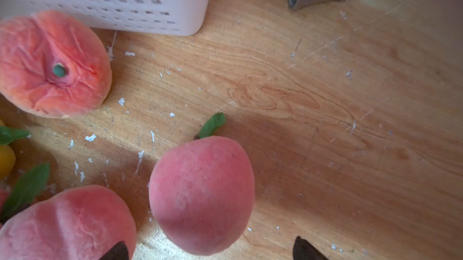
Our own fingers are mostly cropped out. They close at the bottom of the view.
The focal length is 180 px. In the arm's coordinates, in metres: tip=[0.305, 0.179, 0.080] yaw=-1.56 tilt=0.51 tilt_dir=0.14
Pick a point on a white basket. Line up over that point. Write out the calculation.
White basket: pixel (162, 15)
Spot straight below the gripper: (213, 245)
Error right in the picture ≈ -0.037 m
Error up in the picture ≈ 0.137 m
Picture right, in the arm's axes = (cos(yaw), sin(yaw)) = (cos(-1.56), sin(-1.56)) = (0.011, -1.000)
Picture up, in the arm's axes = (-sin(yaw), cos(yaw)) = (1.000, 0.011)
Move = error right × picture right + error up × picture up = -0.037 × (0.011, -1.000) + 0.137 × (1.000, 0.011) = (0.137, 0.039) m
Target = tip + move = (0.305, 0.179) + (0.137, 0.039) = (0.442, 0.218) m
Length of the move = √(0.137² + 0.039²) = 0.142 m
Lined up before moving (within 0.02 m)? 0.142 ≥ 0.02, so no
